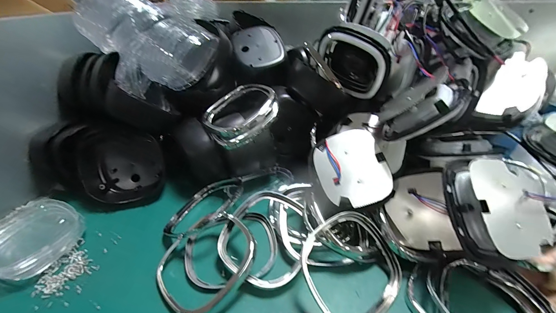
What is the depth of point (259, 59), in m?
0.542
